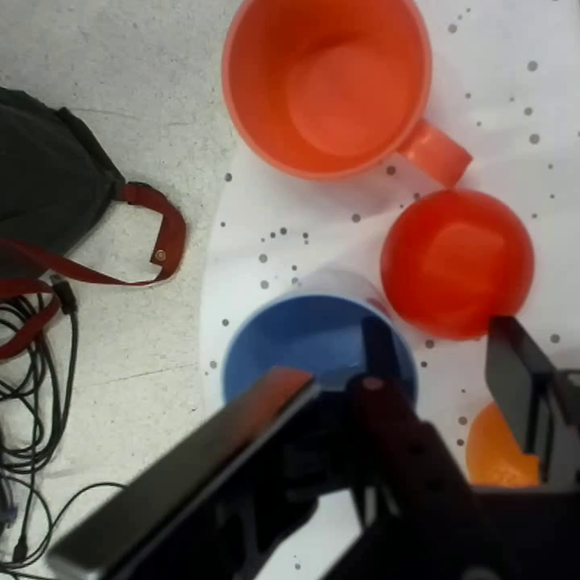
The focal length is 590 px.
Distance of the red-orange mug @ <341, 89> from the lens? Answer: 194 mm or so.
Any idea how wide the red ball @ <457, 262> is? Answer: Looks like 45 mm.
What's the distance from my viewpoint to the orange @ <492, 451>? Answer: Depth: 177 mm.
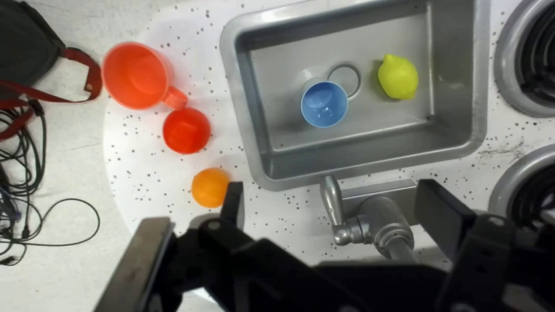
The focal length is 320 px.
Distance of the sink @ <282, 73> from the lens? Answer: 373 mm or so.
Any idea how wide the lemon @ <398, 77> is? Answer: Looks like 44 mm.
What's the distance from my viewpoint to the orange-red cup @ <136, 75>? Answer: Depth: 311 mm.
